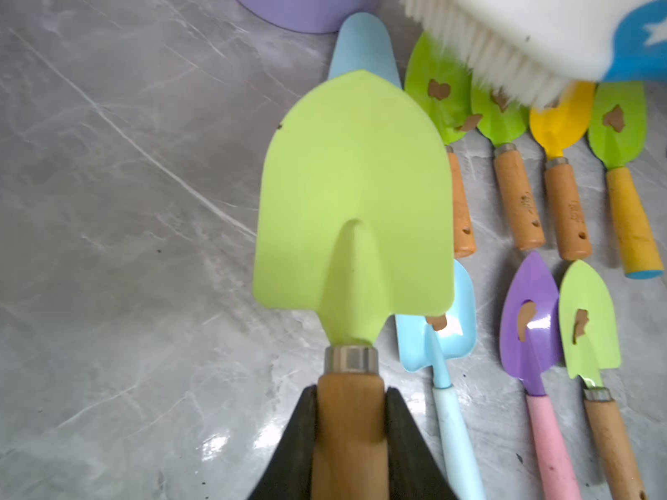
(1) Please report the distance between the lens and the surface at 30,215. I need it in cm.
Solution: 19.9
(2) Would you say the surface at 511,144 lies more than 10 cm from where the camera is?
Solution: Yes.
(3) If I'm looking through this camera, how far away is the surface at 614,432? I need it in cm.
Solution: 22.1
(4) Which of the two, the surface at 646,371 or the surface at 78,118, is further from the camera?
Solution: surface at 646,371
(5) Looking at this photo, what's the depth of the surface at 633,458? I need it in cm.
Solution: 21.5
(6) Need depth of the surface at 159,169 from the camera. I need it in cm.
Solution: 21.3
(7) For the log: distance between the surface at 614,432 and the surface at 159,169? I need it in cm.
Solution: 41.2
